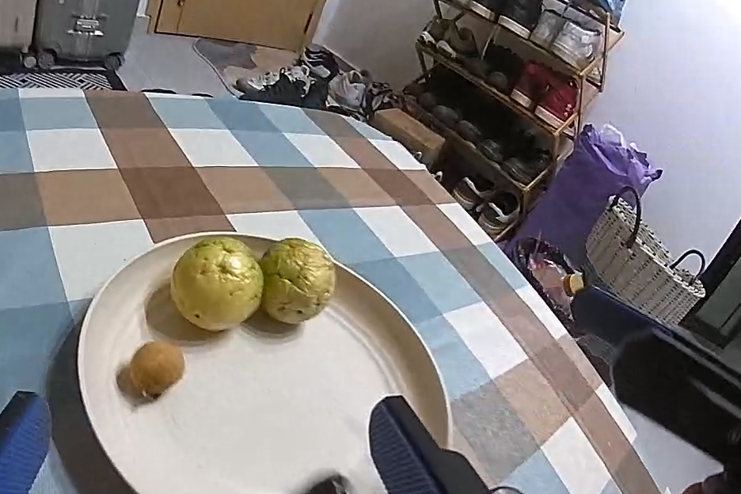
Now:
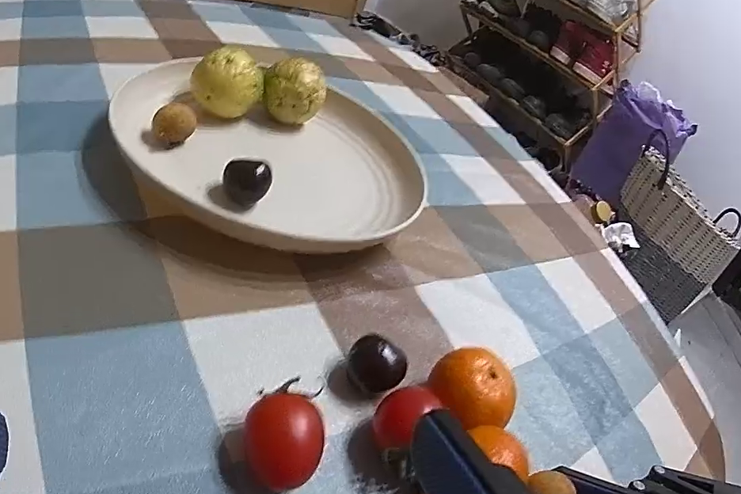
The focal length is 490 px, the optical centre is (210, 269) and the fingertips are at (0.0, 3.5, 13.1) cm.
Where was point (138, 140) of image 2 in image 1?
[115, 387]
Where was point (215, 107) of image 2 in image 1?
[205, 323]
